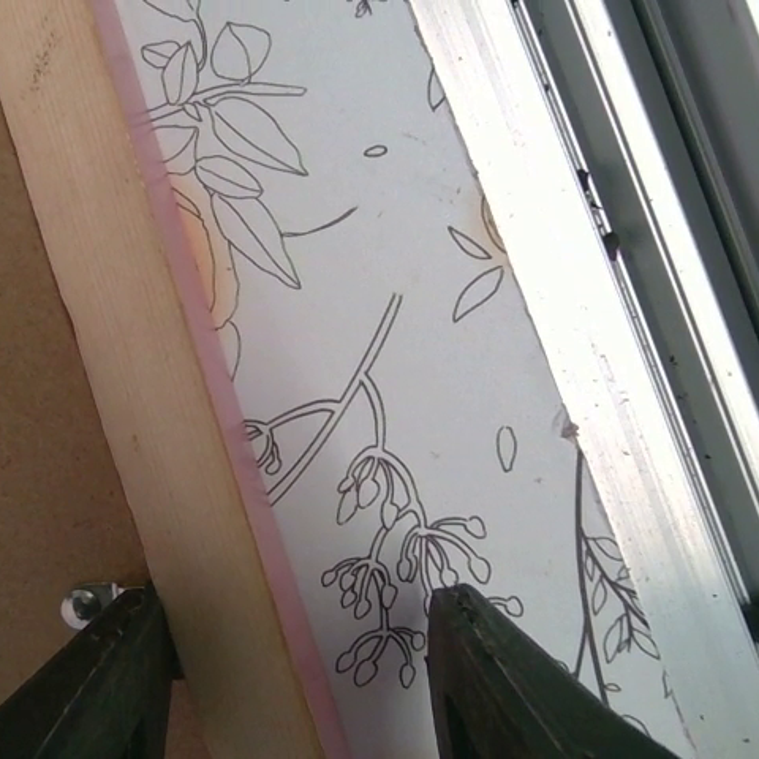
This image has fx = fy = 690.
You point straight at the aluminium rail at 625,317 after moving 2.3 inches right and 1.2 inches up.
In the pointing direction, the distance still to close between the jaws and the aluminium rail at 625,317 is 1.7 inches.
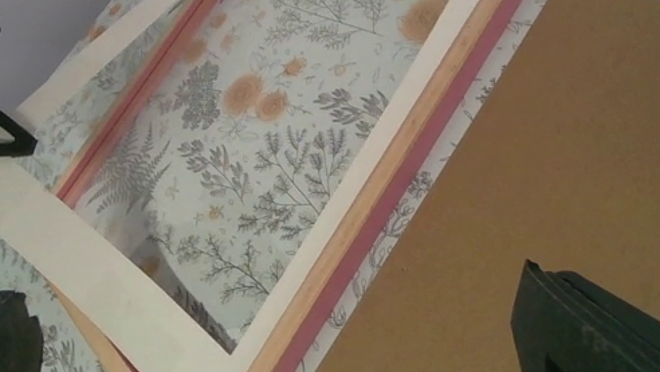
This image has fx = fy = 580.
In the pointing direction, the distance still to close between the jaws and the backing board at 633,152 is 7.4 inches.
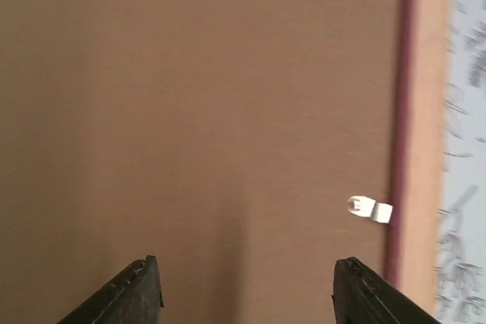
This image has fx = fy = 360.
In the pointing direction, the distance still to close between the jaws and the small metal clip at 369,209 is 2.2 inches.
